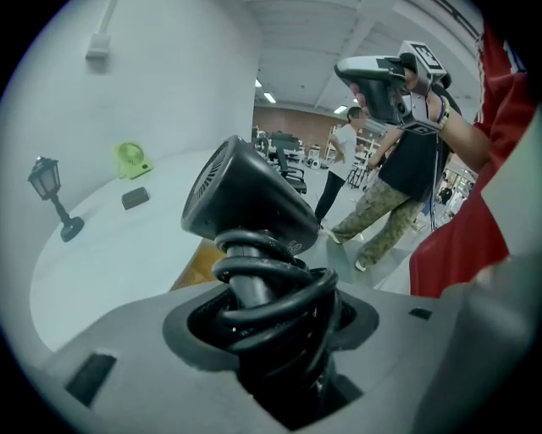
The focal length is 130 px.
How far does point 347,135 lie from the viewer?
1130 mm

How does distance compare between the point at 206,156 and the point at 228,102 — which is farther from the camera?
the point at 228,102

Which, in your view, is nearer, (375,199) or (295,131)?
(375,199)

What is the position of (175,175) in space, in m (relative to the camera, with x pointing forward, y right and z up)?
(0.378, -0.335, 0.140)

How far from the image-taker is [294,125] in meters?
4.660

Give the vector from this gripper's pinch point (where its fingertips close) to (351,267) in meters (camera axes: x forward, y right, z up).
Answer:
(1.024, 0.813, -0.480)

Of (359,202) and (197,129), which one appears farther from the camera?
(359,202)

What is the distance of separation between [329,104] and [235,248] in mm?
5985

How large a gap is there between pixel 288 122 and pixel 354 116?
15.150 feet

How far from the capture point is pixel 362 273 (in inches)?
42.34

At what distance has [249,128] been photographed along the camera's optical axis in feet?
5.629

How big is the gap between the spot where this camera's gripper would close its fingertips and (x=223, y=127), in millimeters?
1457

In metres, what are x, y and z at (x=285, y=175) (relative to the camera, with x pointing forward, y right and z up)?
(1.838, 0.220, 0.590)

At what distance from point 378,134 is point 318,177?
11.654ft

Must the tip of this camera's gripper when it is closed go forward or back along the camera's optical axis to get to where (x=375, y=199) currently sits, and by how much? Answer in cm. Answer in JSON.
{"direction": "forward", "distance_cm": 70.0}

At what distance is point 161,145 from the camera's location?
1.794ft

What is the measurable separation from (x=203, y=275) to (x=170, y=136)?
2.684 ft

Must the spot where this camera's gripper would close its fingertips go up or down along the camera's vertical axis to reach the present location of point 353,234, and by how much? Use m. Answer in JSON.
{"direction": "down", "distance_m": 0.127}

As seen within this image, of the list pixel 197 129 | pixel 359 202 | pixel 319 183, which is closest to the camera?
pixel 197 129

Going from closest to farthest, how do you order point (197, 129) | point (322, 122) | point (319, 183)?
1. point (197, 129)
2. point (319, 183)
3. point (322, 122)

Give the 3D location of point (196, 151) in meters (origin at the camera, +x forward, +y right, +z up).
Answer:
(0.791, -0.535, 0.466)

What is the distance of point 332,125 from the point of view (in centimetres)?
434.6

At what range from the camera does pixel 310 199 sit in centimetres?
268.3

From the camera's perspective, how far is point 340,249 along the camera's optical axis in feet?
4.353

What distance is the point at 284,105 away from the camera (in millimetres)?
4295

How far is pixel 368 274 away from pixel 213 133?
2.048 meters

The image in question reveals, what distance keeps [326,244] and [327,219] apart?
82.9 cm
